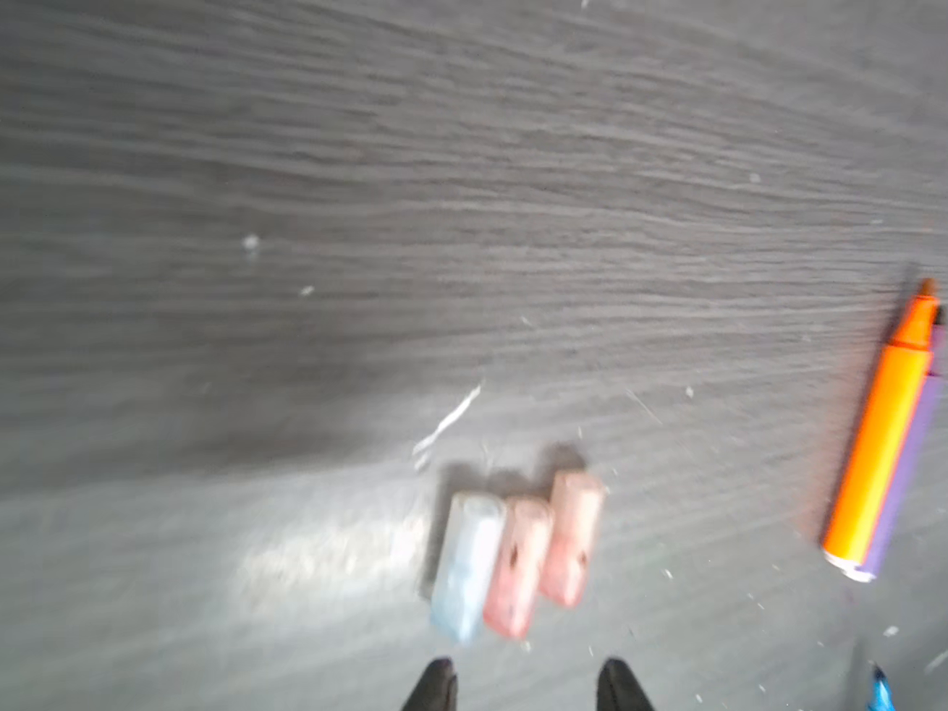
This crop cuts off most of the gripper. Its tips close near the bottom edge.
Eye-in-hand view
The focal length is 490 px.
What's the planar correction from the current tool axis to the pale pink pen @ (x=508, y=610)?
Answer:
0.3 centimetres to the left; 2.2 centimetres down.
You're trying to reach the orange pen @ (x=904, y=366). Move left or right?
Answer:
Right.
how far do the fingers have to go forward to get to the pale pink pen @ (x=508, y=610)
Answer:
Approx. 4.0 centimetres.
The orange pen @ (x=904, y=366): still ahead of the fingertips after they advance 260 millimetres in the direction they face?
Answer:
nope
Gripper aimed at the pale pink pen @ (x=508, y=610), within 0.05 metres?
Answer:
yep
